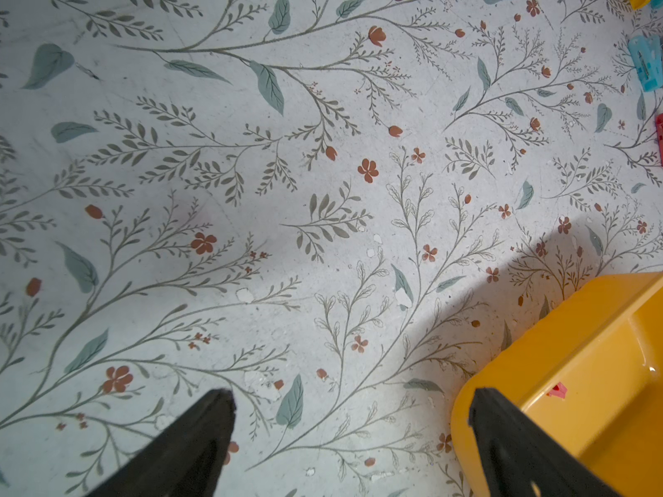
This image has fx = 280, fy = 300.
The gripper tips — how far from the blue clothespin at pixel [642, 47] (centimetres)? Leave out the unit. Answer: 44.9
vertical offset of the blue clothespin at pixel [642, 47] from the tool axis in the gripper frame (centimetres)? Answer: up: 13.2
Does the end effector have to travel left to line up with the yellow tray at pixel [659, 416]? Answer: no
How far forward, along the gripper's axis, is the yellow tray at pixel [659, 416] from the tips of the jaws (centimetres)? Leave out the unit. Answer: 10.6
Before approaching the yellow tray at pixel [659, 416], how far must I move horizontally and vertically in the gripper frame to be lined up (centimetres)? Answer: right: 28.3, down: 17.0
